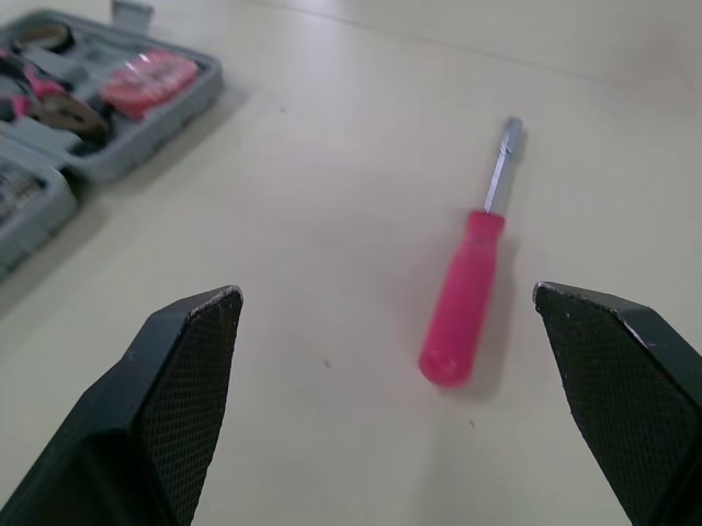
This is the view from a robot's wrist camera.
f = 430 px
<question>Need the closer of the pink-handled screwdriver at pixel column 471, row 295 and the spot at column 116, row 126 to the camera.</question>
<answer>It's the pink-handled screwdriver at pixel column 471, row 295.</answer>
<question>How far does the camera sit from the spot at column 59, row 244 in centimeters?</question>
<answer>That's 22.0 cm.</answer>
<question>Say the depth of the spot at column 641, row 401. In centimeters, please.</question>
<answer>Roughly 6.5 cm.</answer>
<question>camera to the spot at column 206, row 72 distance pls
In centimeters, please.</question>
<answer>It's roughly 28.2 cm from the lens.</answer>
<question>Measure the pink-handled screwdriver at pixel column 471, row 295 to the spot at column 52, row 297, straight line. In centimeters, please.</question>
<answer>approx 19.2 cm</answer>
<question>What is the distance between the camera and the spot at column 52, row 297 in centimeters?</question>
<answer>The spot at column 52, row 297 sits about 20.2 cm away.</answer>
